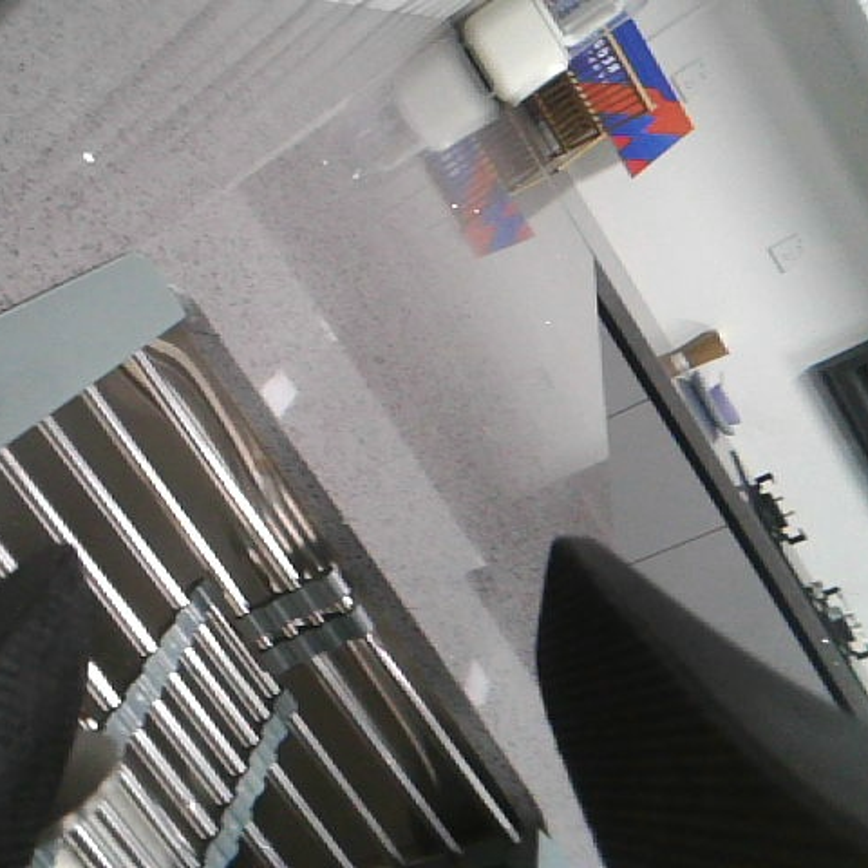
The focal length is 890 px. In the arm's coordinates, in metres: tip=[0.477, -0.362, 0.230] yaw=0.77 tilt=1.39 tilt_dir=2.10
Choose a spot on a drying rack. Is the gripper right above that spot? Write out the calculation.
Drying rack: pixel (214, 545)
Going straight down, the gripper lands: left of the picture
Gap right in the picture: about 0.148 m
Gap up in the picture: about 0.209 m
Picture right, in the arm's axes = (cos(yaw), sin(yaw)) = (cos(0.77), sin(0.77)) = (0.718, 0.696)
Picture up, in the arm's axes = (-sin(yaw), cos(yaw)) = (-0.696, 0.718)
Move = gap right * picture right + gap up * picture up = 0.148 * (0.718, 0.696) + 0.209 * (-0.696, 0.718) = (-0.039, 0.253) m
New position = tip + move = (0.477, -0.362) + (-0.039, 0.253) = (0.438, -0.109) m
Distance to move = sqrt((-0.039)^2 + 0.253^2) = 0.256 m
Lined up (within 0.02 m)? 0.256 >= 0.02, so no
